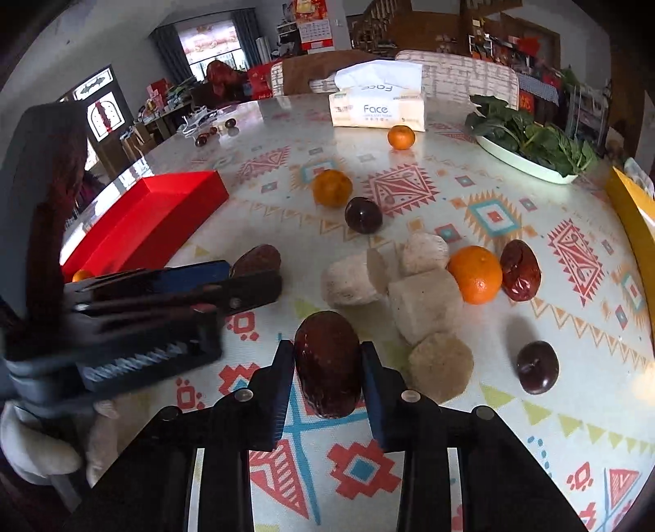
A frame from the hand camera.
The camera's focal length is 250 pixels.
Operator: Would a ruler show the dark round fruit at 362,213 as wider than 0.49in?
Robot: yes
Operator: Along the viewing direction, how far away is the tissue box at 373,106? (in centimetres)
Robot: The tissue box at 373,106 sits about 28.0cm away.
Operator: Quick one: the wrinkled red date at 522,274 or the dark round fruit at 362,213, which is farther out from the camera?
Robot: the dark round fruit
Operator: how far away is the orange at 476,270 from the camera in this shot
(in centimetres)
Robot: About 11.8cm from the camera.
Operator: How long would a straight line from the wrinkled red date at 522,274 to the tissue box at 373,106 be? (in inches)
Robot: About 11.6in apart.
